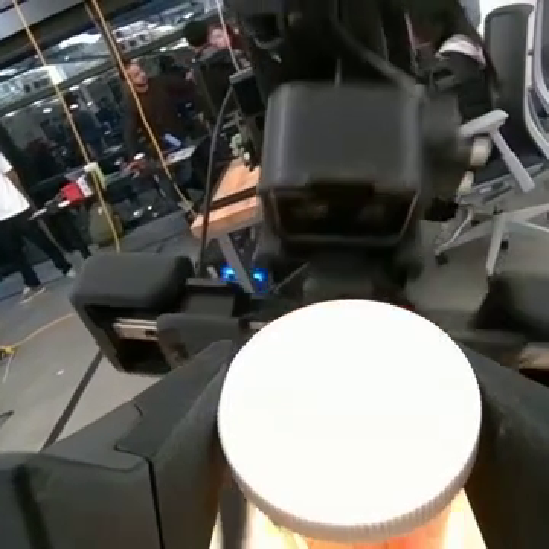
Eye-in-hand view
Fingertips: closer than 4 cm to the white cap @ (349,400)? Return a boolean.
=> true
